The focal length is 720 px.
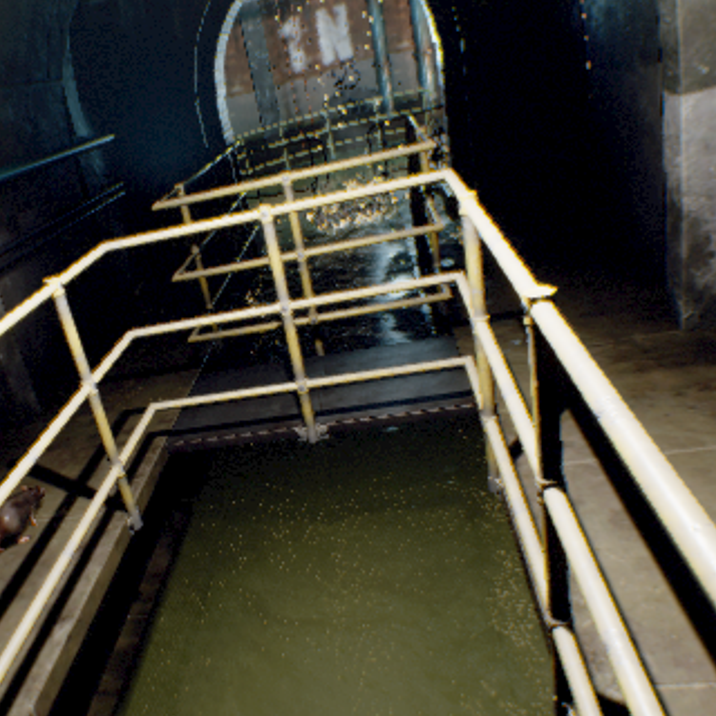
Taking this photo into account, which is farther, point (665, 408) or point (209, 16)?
point (209, 16)

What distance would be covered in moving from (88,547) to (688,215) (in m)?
3.55

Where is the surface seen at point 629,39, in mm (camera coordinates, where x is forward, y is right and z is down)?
(5265, 1684, -2053)

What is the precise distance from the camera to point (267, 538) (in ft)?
15.8

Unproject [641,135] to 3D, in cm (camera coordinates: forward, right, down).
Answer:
(537, 180, -146)

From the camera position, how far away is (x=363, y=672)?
364 cm

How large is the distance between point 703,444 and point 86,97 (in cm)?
763

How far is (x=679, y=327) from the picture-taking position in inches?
178

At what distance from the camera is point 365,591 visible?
13.8ft

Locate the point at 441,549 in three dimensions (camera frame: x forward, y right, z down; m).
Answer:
(4.50, 0.47, 1.18)

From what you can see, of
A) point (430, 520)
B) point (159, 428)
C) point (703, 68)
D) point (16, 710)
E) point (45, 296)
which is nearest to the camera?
point (16, 710)

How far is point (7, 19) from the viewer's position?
526 centimetres

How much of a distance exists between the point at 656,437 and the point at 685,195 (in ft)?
4.72

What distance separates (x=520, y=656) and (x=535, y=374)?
7.12 ft

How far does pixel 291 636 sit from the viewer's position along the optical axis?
3.92 meters

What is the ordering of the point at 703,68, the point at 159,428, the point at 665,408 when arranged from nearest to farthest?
the point at 665,408 < the point at 703,68 < the point at 159,428

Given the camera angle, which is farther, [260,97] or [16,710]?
[260,97]

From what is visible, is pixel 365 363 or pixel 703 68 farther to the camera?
pixel 365 363

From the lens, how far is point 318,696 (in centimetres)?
351

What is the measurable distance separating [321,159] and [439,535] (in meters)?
18.9

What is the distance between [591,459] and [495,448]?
568mm

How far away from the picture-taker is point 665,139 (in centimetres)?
431

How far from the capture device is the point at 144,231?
964cm
